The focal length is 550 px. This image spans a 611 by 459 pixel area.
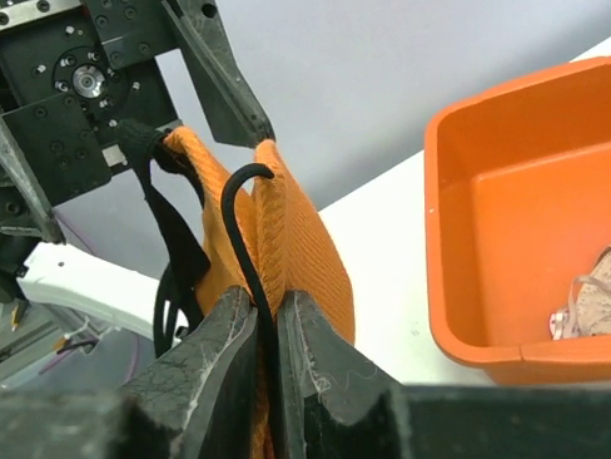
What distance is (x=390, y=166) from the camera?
889 mm

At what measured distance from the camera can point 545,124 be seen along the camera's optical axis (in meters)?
0.676

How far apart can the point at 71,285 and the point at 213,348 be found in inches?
20.04

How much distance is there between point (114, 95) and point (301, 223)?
0.180 metres

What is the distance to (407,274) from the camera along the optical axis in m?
0.679

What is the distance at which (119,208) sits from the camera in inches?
31.20

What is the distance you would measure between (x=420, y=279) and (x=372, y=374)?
1.950ft

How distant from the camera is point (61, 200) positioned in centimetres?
26.2

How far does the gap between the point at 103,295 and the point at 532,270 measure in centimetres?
45.8

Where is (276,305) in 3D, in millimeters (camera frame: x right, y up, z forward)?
(-7, -19, 135)

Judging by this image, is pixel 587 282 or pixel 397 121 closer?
pixel 587 282

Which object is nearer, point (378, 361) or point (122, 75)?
point (122, 75)

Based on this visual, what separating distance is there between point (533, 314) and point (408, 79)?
404 millimetres

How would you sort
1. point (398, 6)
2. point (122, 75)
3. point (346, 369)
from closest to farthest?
point (346, 369), point (122, 75), point (398, 6)

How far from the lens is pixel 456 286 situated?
0.540 m

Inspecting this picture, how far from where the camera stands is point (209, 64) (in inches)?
9.64

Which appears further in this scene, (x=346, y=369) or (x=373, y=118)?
(x=373, y=118)

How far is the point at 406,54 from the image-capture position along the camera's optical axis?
0.790 m

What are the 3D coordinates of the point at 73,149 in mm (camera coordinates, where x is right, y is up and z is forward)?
(-114, 39, 261)

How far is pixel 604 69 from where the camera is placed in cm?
62.3

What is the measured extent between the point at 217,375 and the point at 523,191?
66.9cm

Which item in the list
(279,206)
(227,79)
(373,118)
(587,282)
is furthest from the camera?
(373,118)

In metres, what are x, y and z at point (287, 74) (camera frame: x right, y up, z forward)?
(-0.026, 0.214, 0.752)
